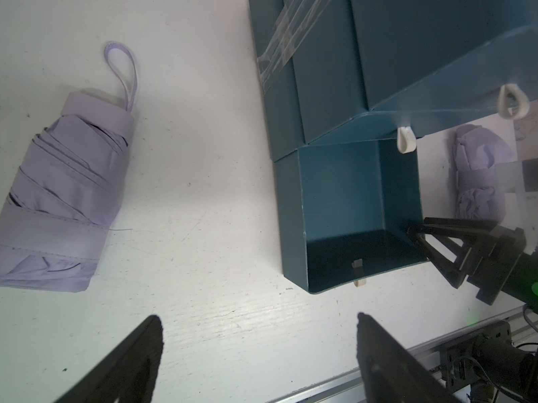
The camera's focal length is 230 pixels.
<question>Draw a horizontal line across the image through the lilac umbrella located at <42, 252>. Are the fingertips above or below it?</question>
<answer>below</answer>
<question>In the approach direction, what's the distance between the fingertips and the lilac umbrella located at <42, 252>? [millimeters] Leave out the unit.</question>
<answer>77</answer>
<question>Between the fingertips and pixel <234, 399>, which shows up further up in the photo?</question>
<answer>the fingertips</answer>
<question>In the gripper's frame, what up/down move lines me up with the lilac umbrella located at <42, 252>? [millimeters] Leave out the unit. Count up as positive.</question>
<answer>-27</answer>
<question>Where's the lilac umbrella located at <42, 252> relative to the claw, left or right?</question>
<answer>left</answer>
